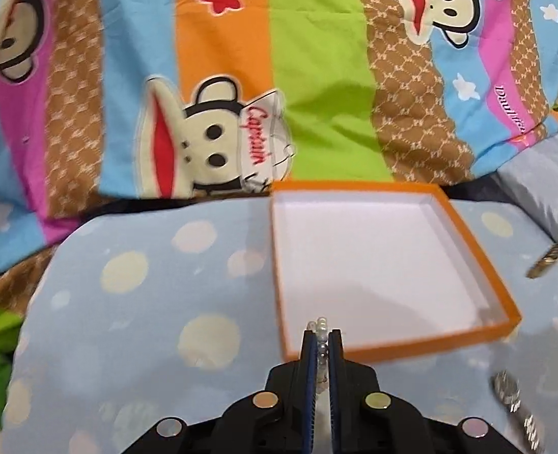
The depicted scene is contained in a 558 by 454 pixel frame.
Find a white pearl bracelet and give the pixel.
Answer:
(322, 323)

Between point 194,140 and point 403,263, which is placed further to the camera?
point 194,140

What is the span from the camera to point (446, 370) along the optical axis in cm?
20.2

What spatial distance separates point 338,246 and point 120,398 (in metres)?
0.240

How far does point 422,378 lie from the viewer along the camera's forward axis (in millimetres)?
199

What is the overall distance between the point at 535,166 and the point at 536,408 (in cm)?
44.1

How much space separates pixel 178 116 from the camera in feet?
1.166

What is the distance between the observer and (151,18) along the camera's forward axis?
1.033ft

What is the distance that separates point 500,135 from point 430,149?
0.564 ft

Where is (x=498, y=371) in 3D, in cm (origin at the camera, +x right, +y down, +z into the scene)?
(18.2, 11.9, 19.5)

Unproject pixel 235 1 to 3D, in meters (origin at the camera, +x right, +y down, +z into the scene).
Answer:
(-0.072, -0.316, 0.354)

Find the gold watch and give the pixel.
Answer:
(552,258)

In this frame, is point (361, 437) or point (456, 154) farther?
point (456, 154)

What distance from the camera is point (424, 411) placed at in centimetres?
17.8

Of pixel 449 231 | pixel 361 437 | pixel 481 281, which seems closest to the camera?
pixel 361 437

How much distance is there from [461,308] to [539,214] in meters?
0.254

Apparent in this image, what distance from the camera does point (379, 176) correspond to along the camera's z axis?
441mm

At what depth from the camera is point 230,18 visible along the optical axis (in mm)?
359

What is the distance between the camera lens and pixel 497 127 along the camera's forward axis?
1.467ft

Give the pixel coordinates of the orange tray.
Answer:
[471, 243]
